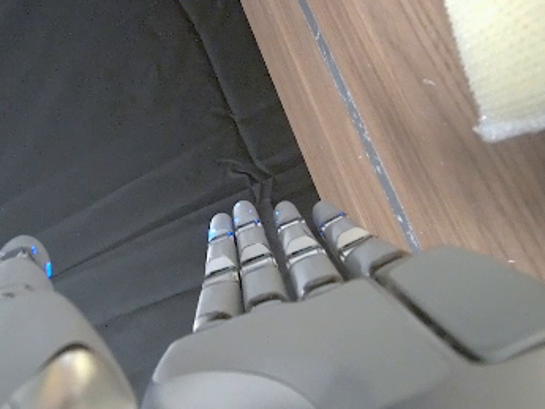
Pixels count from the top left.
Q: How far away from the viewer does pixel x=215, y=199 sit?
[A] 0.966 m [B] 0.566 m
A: [B]
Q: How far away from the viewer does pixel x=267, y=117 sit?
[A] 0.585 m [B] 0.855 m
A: [A]
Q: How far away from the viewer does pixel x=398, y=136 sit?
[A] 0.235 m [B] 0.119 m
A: [A]
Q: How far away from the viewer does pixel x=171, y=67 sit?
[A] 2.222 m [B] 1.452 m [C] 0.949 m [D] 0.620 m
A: [D]
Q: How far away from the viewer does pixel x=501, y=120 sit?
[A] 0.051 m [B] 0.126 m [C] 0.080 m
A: [B]
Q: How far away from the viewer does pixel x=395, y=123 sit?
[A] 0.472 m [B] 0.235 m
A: [B]
